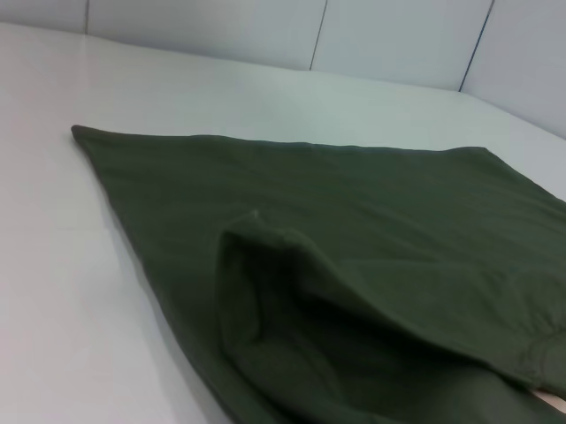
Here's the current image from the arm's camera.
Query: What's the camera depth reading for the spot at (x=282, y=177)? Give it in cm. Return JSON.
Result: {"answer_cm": 49}
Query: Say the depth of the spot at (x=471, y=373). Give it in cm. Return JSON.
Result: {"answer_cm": 29}
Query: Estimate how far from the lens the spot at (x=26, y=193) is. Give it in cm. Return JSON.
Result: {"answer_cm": 37}
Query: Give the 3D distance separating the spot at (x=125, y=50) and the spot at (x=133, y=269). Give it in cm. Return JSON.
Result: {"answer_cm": 57}
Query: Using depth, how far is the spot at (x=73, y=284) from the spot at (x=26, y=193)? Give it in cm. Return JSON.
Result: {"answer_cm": 11}
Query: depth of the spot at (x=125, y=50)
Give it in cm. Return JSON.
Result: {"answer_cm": 80}
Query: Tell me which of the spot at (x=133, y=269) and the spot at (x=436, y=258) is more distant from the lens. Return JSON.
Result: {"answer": "spot at (x=436, y=258)"}
